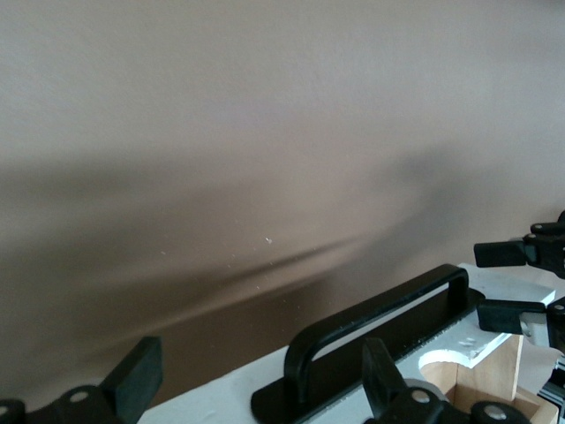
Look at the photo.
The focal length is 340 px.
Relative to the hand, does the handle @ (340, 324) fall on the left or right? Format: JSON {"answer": "right"}
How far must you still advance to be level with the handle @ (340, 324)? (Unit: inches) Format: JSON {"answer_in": 1.4}
